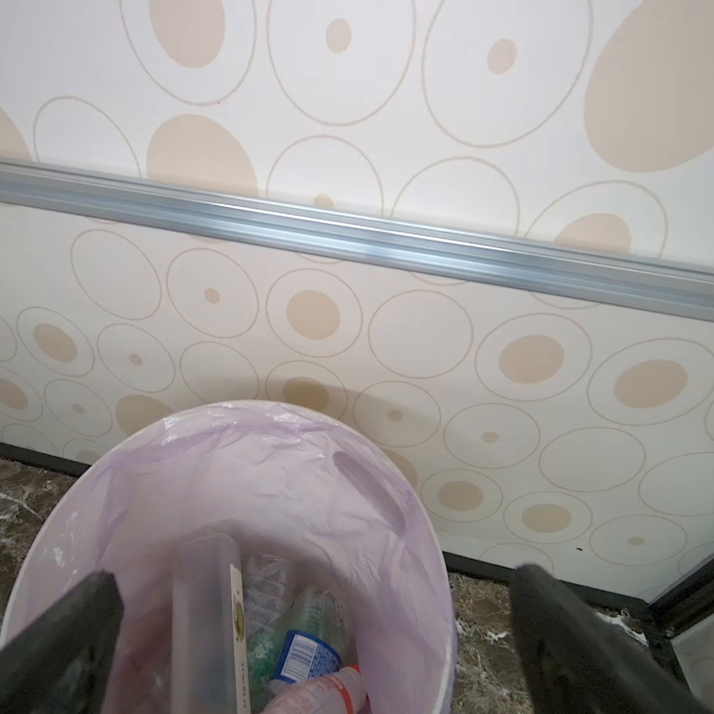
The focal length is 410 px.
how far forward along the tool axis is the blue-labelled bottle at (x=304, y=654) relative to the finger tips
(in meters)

0.154

